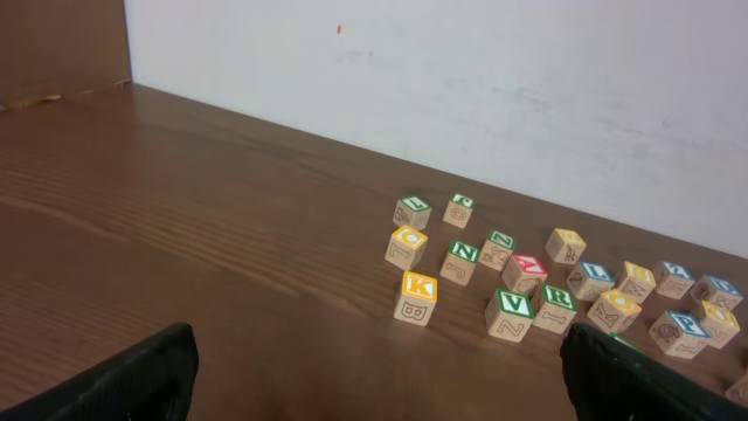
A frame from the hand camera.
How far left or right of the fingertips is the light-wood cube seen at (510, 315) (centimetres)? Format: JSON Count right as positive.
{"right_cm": 11.3}
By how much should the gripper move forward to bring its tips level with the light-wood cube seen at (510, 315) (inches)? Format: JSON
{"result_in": 7.0}
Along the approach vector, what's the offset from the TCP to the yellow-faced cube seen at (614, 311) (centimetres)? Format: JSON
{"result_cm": 21.2}
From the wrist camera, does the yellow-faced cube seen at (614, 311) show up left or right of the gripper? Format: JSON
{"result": "right"}
